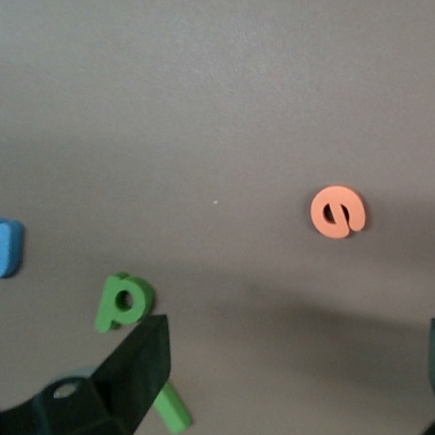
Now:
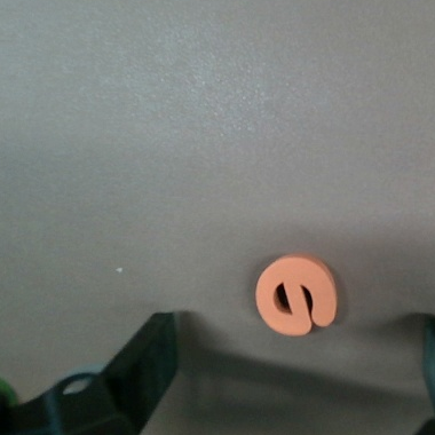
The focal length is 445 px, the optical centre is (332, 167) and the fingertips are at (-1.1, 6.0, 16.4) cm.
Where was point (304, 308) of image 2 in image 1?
[343, 219]
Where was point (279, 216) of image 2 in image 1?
[323, 159]
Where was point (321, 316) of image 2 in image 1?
[355, 224]
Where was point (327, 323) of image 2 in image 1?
[360, 229]
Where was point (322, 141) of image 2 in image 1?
[350, 106]
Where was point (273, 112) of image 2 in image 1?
[315, 88]
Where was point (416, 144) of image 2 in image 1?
[416, 106]
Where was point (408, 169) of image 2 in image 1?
[412, 124]
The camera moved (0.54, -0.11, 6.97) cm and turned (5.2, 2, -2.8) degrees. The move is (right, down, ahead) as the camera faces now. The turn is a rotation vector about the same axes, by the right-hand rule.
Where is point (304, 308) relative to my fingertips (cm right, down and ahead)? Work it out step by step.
Same point in image 1: (343, 219)
Lens distortion: small
With the camera's turn undone = (343, 219) rotated by (-5.2, -2, 2.8) degrees = (324, 261)
Disparity in y = 261 - 308 = -47 px
Pixels from centre = 261 - 167 = 94 px
Depth = (focal length * move down - pixels from centre * move ahead) / disparity = (445 * (-0.11) - 94 * 6.97) / (-47) = (-48.95 - 655.18) / (-47) = -704.13 / (-47) = 15.0 cm
Right of the camera = (x - centre x) * depth / focal length = (304 - 332) * 15.0 / 445 = -0.9 cm
Down from the camera = (y - centre y) * depth / focal length = (308 - 167) * 15.0 / 445 = 4.8 cm
From the fingertips = (right, down, depth) - fingertips = (-0.9, 4.8, 15.0) - (-1.1, 6.0, 16.4) = (0.2, -1.2, -1.4) cm
Between the fingers? maybe
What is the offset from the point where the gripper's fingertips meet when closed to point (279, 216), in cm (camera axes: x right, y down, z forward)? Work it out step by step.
Same point in image 1: (323, 159)
Lens distortion: small
With the camera's turn undone = (323, 159) rotated by (-5.2, -2, 2.8) degrees = (307, 199)
Disparity in x = 307 - 279 = 28 px
Pixels from centre = 307 - 332 = -25 px
Depth = (focal length * move right - pixels from centre * move ahead) / disparity = (445 * 0.54 - (-25) * 6.97) / 28 = (240.3 - (-174.25)) / 28 = 414.55 / 28 = 14.8 cm
Right of the camera = (x - centre x) * depth / focal length = (279 - 332) * 14.8 / 445 = -1.8 cm
Down from the camera = (y - centre y) * depth / focal length = (216 - 167) * 14.8 / 445 = 1.6 cm
From the fingertips = (right, down, depth) - fingertips = (-1.8, 1.6, 14.8) - (-1.1, 6.0, 16.4) = (-0.7, -4.4, -1.6) cm
Between the fingers? no
